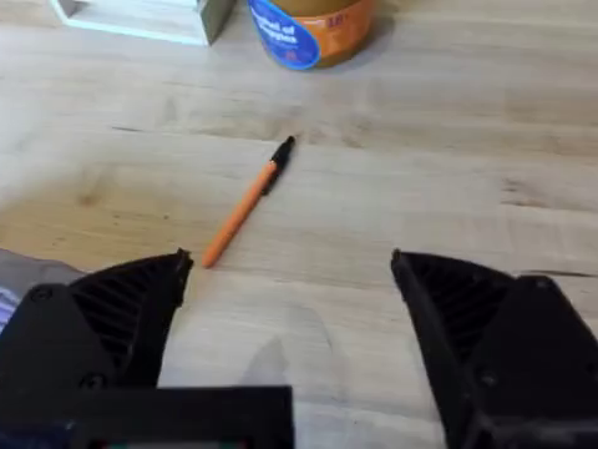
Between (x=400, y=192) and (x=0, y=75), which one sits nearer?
(x=400, y=192)

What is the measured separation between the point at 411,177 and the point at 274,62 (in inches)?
7.65

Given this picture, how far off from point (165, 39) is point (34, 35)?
0.16 m

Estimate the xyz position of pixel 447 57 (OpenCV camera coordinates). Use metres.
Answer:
(0.153, -0.171, 0.470)

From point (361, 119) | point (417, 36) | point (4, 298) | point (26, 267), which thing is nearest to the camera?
point (4, 298)

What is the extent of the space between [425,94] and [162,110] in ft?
0.86

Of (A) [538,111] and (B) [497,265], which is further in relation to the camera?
(A) [538,111]

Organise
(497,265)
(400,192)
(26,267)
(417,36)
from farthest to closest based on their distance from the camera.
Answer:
(417,36)
(400,192)
(497,265)
(26,267)

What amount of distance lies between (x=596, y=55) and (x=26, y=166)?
574 mm

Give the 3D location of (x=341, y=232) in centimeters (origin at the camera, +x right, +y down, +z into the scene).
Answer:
(3.6, 0.7, 38.5)

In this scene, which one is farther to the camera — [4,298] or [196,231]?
[196,231]

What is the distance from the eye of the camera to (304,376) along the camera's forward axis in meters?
0.34

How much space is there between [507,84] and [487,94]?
2.5cm

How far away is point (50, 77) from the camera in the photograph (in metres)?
0.48

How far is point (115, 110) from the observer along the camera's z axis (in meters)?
0.46

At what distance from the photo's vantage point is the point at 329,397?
0.33 m

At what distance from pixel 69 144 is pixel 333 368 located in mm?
330

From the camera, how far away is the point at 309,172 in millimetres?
414

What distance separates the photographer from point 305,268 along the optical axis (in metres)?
0.37

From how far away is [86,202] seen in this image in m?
0.41

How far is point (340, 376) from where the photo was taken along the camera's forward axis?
0.34 meters

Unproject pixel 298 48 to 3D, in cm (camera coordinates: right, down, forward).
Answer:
(-0.1, -17.0, 43.6)

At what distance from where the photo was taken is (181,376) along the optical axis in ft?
1.12
